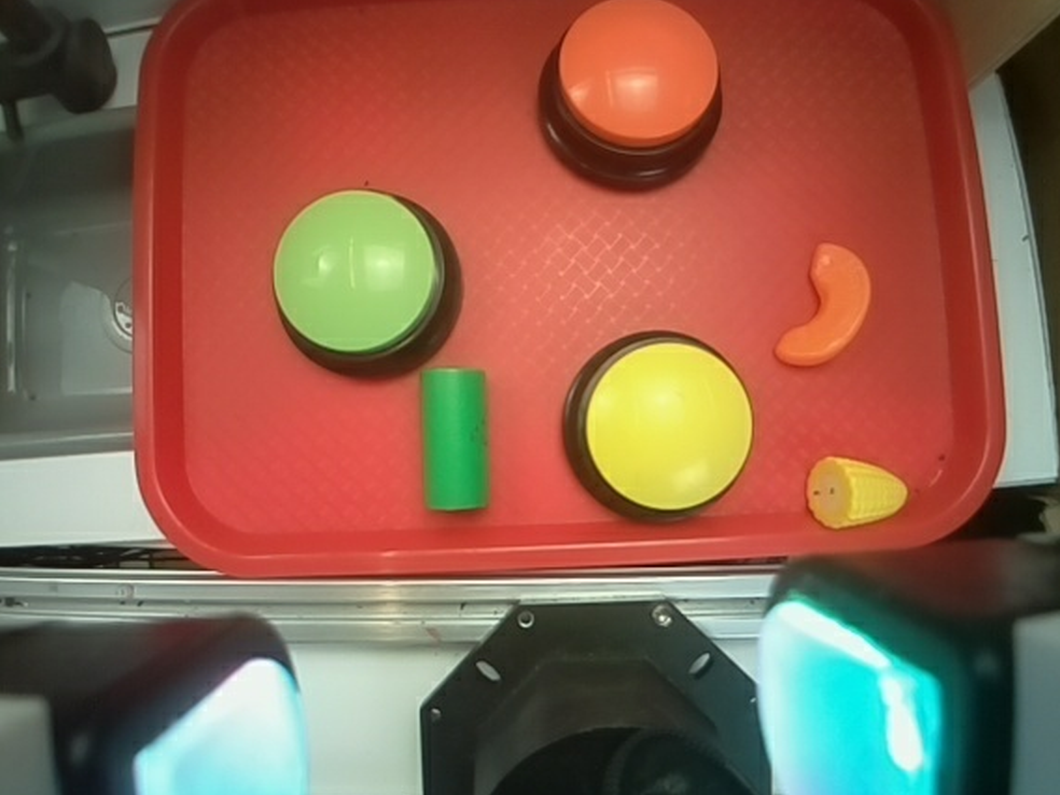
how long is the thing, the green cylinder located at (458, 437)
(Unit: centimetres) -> Approximately 6.3 cm.
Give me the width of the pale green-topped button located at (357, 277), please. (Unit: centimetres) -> Best guess: 7.4 cm.
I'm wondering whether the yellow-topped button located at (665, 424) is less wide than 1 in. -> no
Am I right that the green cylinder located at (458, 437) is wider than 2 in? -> no
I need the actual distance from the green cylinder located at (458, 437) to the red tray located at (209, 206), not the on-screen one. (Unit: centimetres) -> Just about 17.2 cm.
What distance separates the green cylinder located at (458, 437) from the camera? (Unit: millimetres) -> Roughly 273 mm.
